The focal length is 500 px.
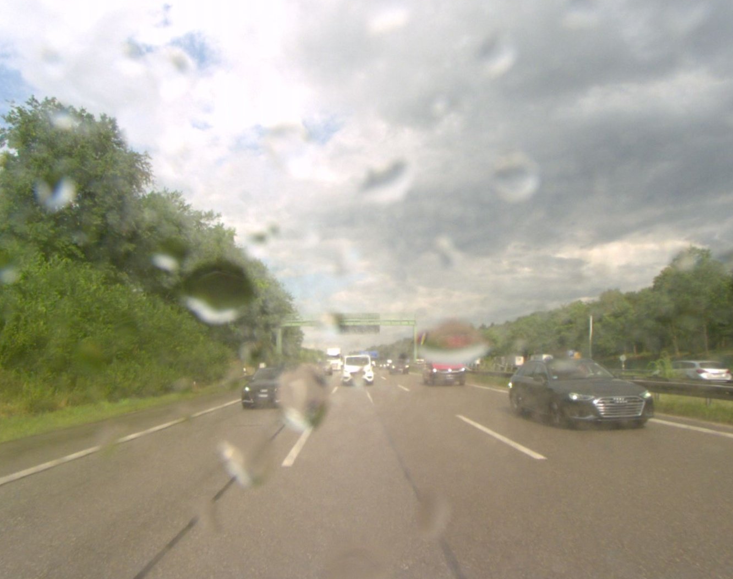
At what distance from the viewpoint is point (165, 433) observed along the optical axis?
1176 centimetres

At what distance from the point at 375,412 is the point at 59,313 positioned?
13950 mm

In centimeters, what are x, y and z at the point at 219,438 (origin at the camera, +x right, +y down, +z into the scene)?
(-331, 334, 1070)

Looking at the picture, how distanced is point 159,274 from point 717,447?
39138mm

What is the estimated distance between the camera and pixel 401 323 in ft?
248

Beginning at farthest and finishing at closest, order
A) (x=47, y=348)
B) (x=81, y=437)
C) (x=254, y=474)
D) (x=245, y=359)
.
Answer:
(x=245, y=359) > (x=47, y=348) > (x=81, y=437) > (x=254, y=474)

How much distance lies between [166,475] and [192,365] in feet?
94.0

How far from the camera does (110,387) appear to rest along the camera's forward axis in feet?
70.3

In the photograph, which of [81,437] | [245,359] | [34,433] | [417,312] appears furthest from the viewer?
[417,312]

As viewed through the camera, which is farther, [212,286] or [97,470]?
[212,286]

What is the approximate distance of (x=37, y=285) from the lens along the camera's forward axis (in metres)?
20.2

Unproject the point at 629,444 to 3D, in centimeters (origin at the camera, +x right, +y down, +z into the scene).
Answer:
(474, 282, 891)

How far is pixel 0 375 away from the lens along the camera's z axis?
53.0 feet

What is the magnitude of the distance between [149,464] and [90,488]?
5.20 feet

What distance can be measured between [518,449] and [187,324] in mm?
34540

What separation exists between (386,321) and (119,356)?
54.0m

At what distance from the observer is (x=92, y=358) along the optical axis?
22468mm

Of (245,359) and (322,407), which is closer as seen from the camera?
(322,407)

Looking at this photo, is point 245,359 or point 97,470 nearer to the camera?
point 97,470

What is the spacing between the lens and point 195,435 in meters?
11.4

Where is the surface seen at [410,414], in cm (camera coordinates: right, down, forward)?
(127, 372, 1442)

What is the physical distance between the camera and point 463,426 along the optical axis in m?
11.6

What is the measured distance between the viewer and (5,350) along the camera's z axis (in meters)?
17.1
